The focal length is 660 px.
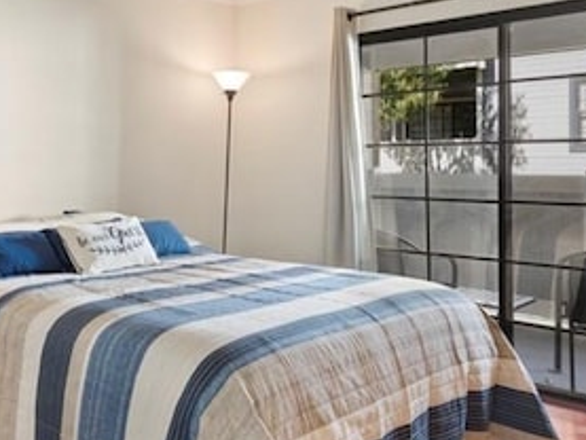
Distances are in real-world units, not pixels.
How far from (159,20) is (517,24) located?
2.05 metres

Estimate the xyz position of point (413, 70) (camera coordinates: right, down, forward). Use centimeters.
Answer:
(69, -89, 405)

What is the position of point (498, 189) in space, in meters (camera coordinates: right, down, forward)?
(1.07, -0.18, 3.78)

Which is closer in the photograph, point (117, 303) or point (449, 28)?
point (117, 303)

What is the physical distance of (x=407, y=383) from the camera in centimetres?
226

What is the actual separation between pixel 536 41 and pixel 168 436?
2895 millimetres

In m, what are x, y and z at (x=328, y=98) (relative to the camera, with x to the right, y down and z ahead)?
(0.21, -0.77, 4.21)

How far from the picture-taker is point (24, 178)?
3.30 meters

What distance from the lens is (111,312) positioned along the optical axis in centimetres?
207

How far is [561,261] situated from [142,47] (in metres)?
2.61

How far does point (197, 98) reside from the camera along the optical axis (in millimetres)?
4361

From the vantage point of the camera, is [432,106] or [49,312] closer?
[49,312]

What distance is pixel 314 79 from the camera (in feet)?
14.1

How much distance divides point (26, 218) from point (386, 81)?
2306 mm

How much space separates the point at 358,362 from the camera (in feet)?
6.88

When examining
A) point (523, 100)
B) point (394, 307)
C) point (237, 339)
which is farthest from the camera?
point (523, 100)

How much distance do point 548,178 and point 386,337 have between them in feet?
5.97

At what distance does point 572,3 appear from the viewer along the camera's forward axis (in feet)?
11.3

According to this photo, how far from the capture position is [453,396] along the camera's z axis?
251cm

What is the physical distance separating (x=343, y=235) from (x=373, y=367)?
193cm

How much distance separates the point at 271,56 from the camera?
448 cm

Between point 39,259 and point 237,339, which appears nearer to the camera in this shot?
point 237,339

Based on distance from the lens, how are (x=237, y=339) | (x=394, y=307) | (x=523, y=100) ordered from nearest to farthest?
(x=237, y=339)
(x=394, y=307)
(x=523, y=100)
